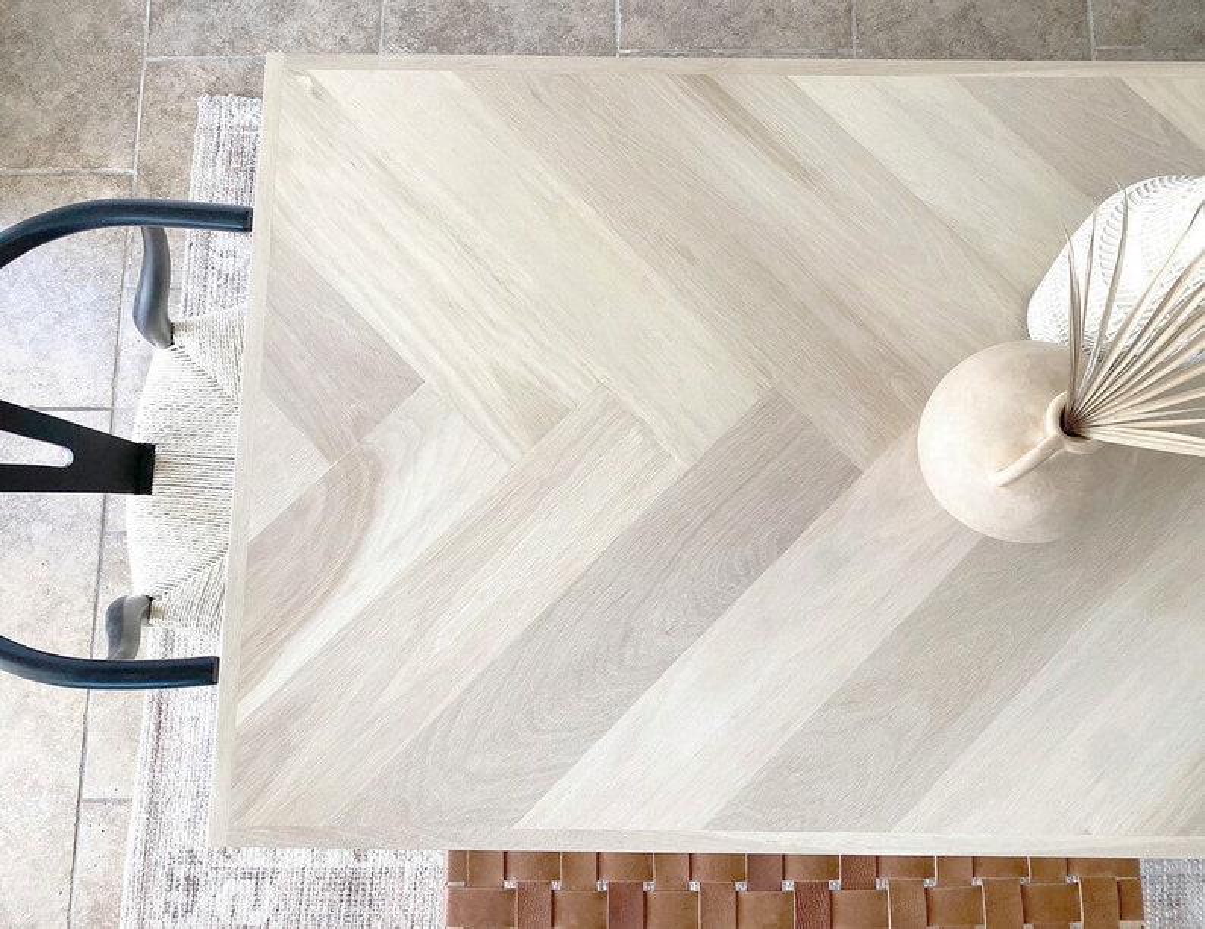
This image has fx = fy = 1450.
Query: I need the actual distance from the round beige vase at x=1011, y=447 to the wooden dining table at x=682, y=465, not the on-screen one. Measure in cm.
Result: 39
Query: What's the depth to the wooden dining table? Measure in cm.
Result: 176
Query: the depth at the round beige vase at x=1011, y=447? Measure in cm.
Result: 158
Query: Please verify whether the lens is less than 100 cm from pixel x=934, y=275.
Result: no
Query: Find the distance between pixel x=603, y=577 and the camera. Measure in cm.
Result: 174
Query: Please report the distance between the lens and pixel x=509, y=201. Measure in cm.
Result: 180
Query: Please report the distance between the lens and pixel x=736, y=151. Measure in cm.
Result: 182
Query: Report the point-to-point distance between pixel x=736, y=151 and pixel x=603, y=577. Measure in cm.
Result: 56
